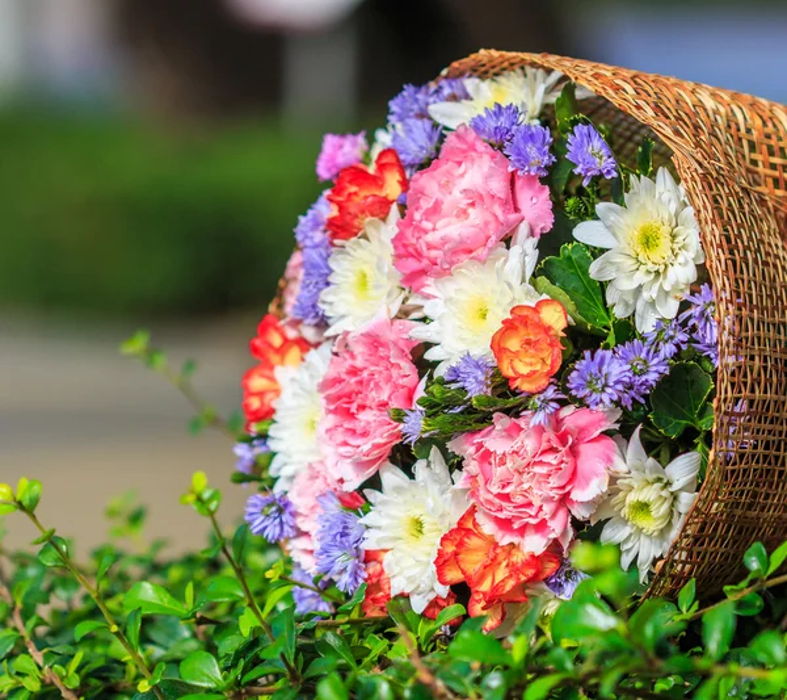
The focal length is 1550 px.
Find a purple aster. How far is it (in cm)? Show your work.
Pixel: (340, 545)
Edge pixels: (329, 493), (350, 594)
Size in pixels = sqrt((350 - 329)^2 + (594 - 493)^2) = 103 px
Physical size: about 4.1 cm
Depth = focal length * physical size / size in pixels = 1550 * 4.1 / 103 = 61.7 cm
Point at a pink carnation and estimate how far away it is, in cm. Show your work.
Pixel: (366, 398)
Edge pixels: (344, 489), (386, 317)
Size in pixels = sqrt((386 - 344)^2 + (489 - 317)^2) = 177 px
Physical size: about 7.0 cm
Depth = focal length * physical size / size in pixels = 1550 * 7.0 / 177 = 61.3 cm
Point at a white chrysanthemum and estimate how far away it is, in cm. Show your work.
Pixel: (645, 250)
Edge pixels: (642, 331), (660, 168)
Size in pixels = sqrt((660 - 642)^2 + (331 - 168)^2) = 164 px
Physical size: about 6.1 cm
Depth = focal length * physical size / size in pixels = 1550 * 6.1 / 164 = 57.7 cm
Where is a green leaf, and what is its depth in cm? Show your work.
Pixel: (579, 284)
Edge pixels: (560, 248), (607, 330)
Size in pixels = sqrt((607 - 560)^2 + (330 - 248)^2) = 95 px
Physical size: about 3.5 cm
Depth = focal length * physical size / size in pixels = 1550 * 3.5 / 95 = 57.1 cm
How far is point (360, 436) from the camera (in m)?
0.61
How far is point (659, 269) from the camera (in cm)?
57.4
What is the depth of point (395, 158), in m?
0.66
